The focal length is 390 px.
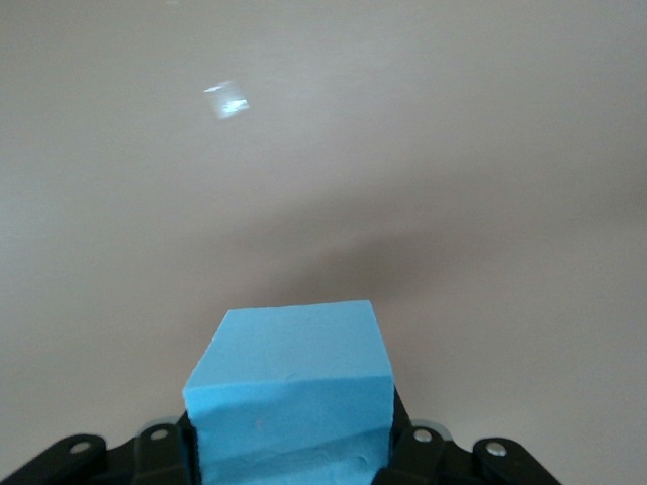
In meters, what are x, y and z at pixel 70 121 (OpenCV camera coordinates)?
(-0.243, -0.119, 0.368)

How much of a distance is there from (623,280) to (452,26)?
32.6 centimetres

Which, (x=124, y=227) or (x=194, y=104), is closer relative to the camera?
(x=194, y=104)

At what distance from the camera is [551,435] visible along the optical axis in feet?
1.585

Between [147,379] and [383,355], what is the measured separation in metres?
0.417

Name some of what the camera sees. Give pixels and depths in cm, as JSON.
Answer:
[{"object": "blue block", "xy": [294, 388], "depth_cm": 10.9}]

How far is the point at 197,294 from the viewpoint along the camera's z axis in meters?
0.422

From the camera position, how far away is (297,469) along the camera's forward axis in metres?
0.112

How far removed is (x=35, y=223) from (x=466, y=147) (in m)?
0.440

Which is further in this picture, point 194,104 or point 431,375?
point 431,375

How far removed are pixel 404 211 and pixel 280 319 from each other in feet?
0.901

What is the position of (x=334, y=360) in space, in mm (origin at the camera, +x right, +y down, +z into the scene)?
(2, 35, 119)

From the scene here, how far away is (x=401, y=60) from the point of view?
1.176 feet

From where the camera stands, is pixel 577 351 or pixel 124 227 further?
pixel 577 351

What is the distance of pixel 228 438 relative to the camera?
0.363 feet

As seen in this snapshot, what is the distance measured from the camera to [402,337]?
0.441 metres

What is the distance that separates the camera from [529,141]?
382 millimetres

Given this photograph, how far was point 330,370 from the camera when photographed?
0.371 ft
